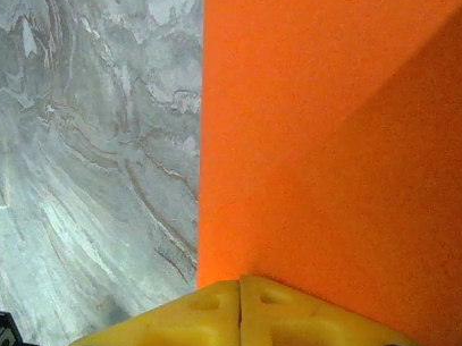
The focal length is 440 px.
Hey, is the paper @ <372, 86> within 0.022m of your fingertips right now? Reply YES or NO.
NO
